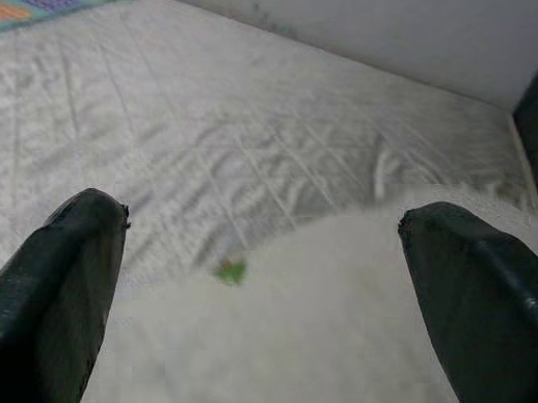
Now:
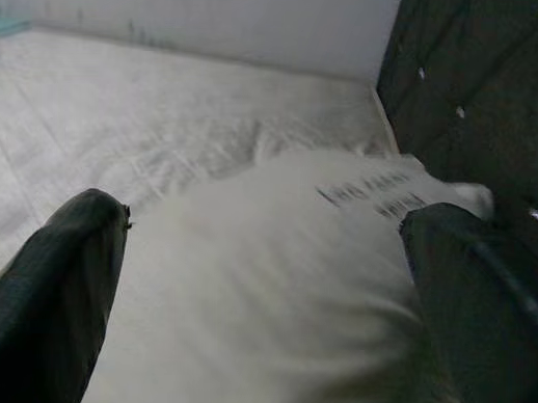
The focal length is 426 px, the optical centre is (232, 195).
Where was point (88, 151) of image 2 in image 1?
[208, 137]
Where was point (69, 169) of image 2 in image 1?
[189, 154]
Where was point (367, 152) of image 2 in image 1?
[499, 192]
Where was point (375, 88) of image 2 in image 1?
[512, 116]
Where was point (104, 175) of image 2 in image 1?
[223, 165]
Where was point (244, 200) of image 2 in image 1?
hidden
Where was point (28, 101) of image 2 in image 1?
[153, 72]
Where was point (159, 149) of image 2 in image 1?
[278, 147]
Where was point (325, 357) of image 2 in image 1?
out of view
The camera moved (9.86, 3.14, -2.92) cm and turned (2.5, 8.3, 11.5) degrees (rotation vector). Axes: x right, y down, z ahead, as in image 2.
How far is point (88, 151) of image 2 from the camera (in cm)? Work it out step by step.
Same point in image 1: (208, 137)
Lens distortion: small
Corrected for the turn = (208, 137) rotated by (-2.5, -8.3, -11.5) degrees = (136, 167)
Disparity in x = 136 - 88 = 48 px
Pixels from centre = 136 - 232 = -96 px
Depth = (focal length × move right - pixels from centre × move ahead) / disparity = (426 × 9.86 - (-96) × (-2.92)) / 48 = (4200.36 - 280.32) / 48 = 3920.04 / 48 = 81.7 cm
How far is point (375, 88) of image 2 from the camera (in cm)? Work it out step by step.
Same point in image 1: (512, 116)
Lens distortion: small
Corrected for the turn = (512, 116) rotated by (-2.5, -8.3, -11.5) degrees = (412, 96)
Disparity in x = 412 - 375 = 37 px
Pixels from centre = 412 - 232 = 180 px
Depth = (focal length × move right - pixels from centre × move ahead) / disparity = (426 × 9.86 - 180 × (-2.92)) / 37 = (4200.36 - (-525.6)) / 37 = 4725.96 / 37 = 127.7 cm
